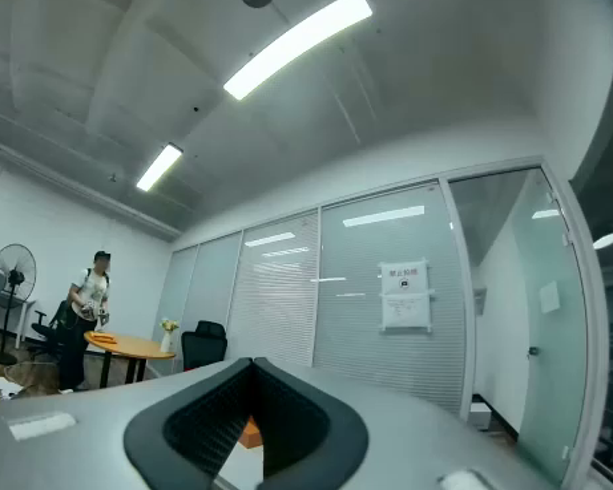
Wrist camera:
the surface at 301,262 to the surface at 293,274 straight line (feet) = 0.4
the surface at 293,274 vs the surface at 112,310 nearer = surface at 293,274
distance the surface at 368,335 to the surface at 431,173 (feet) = 4.4
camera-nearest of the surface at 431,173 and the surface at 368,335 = surface at 368,335
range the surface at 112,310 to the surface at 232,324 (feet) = 8.0
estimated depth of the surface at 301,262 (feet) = 6.1
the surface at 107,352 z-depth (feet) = 4.0
